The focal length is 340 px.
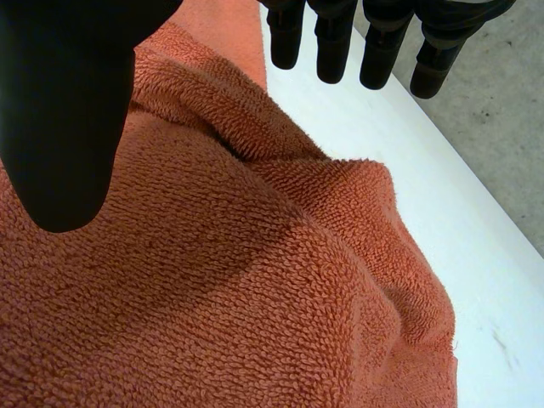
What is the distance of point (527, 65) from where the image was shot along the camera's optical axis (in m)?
0.549

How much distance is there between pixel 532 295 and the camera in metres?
0.439

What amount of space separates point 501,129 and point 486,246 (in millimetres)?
275

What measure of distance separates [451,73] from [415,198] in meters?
0.378

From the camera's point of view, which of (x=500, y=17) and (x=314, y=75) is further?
(x=500, y=17)

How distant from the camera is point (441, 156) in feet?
1.812

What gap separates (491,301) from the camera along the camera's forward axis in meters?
0.350

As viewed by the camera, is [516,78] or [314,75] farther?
[516,78]

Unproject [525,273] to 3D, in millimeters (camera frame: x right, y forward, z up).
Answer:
(369, 477, -104)

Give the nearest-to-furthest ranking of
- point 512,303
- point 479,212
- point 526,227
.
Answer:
point 512,303, point 479,212, point 526,227

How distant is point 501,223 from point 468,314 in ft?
1.045

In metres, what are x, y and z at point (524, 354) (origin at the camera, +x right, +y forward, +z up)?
(0.252, 0.329, -0.151)

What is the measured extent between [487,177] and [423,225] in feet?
1.214

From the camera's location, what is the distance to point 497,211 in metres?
0.579

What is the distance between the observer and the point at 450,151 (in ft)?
2.008

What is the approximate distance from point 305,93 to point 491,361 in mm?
305

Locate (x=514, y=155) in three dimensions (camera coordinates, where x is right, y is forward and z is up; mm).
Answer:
(435, 587, 82)

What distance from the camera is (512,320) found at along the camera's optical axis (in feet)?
1.165

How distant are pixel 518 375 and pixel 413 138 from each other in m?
0.327

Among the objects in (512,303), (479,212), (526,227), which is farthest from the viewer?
(526,227)

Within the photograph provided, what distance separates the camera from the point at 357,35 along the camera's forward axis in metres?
0.675

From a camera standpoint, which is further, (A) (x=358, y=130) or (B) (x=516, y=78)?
(B) (x=516, y=78)

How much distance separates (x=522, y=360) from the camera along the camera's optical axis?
1.044ft
